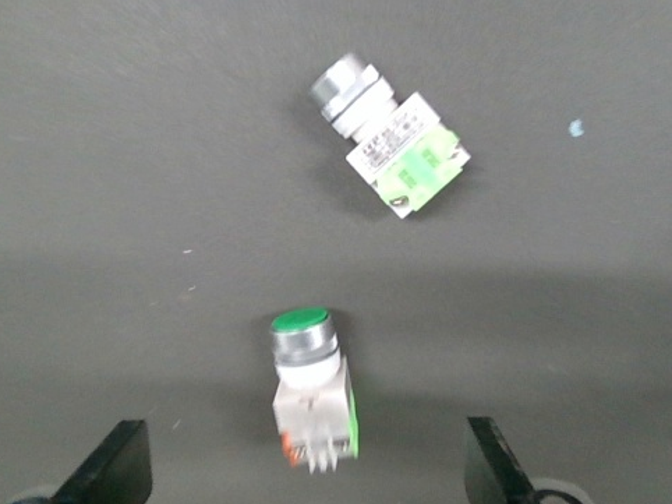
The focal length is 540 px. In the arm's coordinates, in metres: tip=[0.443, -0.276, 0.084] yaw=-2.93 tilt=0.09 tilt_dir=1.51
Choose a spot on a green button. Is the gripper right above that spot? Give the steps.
Green button: pixel (306, 317)
Spot straight below the gripper: (321, 374)
Gap right in the picture ≈ -0.008 m
Gap up in the picture ≈ 0.021 m
Picture right, in the arm's axes = (cos(yaw), sin(yaw)) = (cos(-2.93), sin(-2.93)) = (-0.978, -0.210)
Picture up, in the arm's axes = (-sin(yaw), cos(yaw)) = (0.210, -0.978)
Move = gap right × picture right + gap up × picture up = -0.008 × (-0.978, -0.210) + 0.021 × (0.210, -0.978) = (0.012, -0.019) m
Goal = tip + move = (0.443, -0.276) + (0.012, -0.019) = (0.455, -0.295) m
Length of the move = √(0.012² + (-0.019)²) = 0.022 m
Lined up (within 0.02 m)? 0.022 ≥ 0.02, so no
